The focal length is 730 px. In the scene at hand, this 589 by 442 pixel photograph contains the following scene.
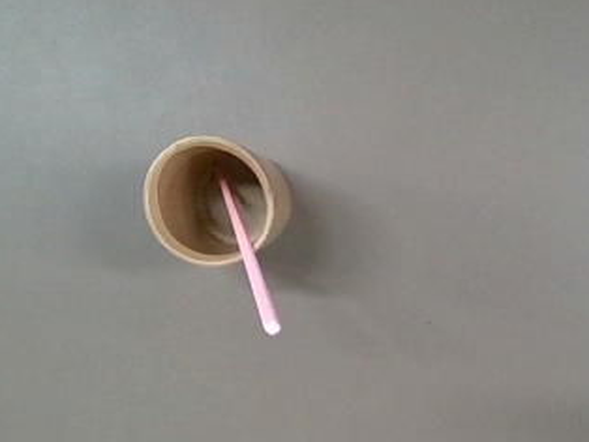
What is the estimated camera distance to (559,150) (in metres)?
0.564

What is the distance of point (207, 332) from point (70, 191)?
155mm

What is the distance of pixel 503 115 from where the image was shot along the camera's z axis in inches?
22.33

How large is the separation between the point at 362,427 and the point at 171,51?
1.106ft

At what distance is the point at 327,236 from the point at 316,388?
0.410ft

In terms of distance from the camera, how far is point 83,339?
1.986ft

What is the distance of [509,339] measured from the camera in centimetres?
57.2

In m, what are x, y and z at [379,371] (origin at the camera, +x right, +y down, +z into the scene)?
(0.070, 0.124, 0.583)

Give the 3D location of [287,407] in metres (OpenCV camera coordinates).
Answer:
(-0.005, 0.154, 0.591)

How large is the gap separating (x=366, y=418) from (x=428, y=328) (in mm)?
91

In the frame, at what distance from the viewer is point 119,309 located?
0.601m

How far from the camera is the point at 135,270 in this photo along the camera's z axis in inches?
23.59

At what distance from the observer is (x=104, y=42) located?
0.596m

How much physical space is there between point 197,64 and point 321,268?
187 mm

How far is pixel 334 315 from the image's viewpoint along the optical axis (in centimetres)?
58.5

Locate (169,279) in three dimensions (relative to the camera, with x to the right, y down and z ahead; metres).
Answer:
(-0.099, 0.049, 0.597)

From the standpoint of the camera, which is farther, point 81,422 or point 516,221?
point 81,422

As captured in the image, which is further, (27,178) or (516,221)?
(27,178)

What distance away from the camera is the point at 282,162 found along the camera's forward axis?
1.920 feet

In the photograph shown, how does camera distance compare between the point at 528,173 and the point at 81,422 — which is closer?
the point at 528,173

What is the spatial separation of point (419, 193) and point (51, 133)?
29.4cm
